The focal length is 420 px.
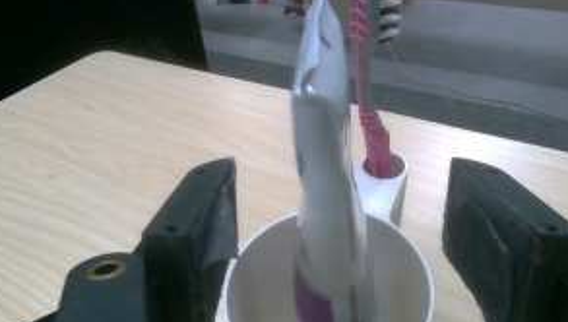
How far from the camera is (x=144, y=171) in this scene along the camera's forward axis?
37.5 centimetres

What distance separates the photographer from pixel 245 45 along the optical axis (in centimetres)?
205.3

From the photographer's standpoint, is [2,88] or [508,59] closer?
[2,88]

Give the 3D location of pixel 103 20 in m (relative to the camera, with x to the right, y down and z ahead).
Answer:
(-0.596, -0.466, 1.422)

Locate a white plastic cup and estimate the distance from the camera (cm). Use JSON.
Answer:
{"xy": [398, 315], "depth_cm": 17.7}

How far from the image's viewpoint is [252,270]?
0.174m

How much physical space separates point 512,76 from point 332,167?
1.731 m

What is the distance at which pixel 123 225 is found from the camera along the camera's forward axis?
1.074 ft

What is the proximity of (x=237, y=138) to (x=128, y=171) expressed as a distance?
0.100m

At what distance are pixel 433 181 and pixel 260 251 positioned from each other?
0.195 meters

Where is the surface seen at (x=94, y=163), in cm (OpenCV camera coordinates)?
(-17.4, 0.3, 39.4)

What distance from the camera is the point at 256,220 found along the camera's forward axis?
31.5cm

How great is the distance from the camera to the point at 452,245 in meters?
0.094

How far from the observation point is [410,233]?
0.286m

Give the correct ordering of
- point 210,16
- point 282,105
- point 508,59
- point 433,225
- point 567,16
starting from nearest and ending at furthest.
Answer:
point 433,225 → point 282,105 → point 508,59 → point 567,16 → point 210,16

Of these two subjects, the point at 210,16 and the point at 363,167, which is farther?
the point at 210,16

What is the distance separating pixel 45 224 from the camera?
1.118 ft

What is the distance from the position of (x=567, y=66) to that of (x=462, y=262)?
6.116 feet
